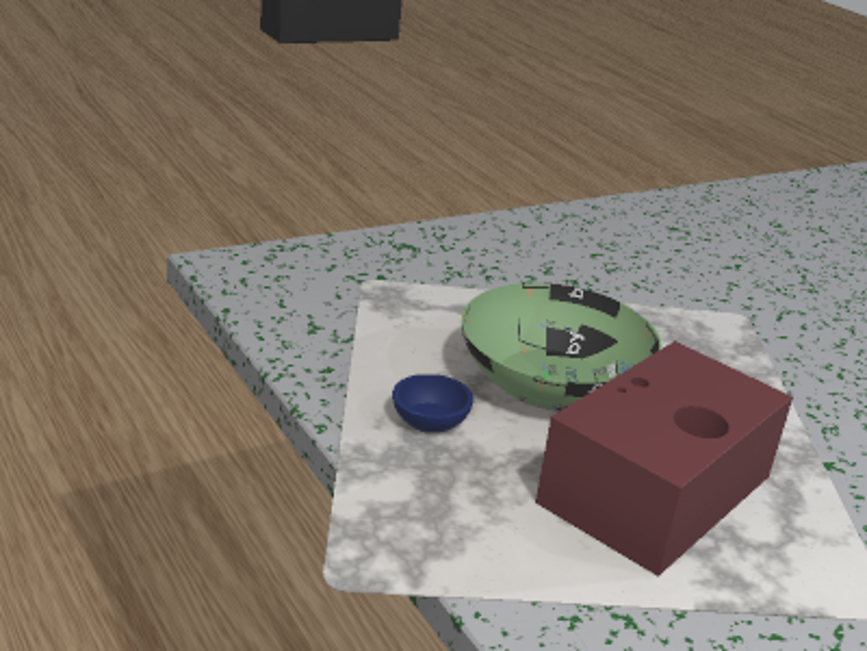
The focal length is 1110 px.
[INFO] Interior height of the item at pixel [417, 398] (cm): 1.8 cm
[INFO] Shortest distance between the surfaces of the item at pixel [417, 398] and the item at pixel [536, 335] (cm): 1.8 cm
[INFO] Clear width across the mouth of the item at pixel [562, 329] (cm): 15.0 cm
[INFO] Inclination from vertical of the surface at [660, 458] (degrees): 90 deg
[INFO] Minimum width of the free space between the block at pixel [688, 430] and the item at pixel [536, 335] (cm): 0.7 cm
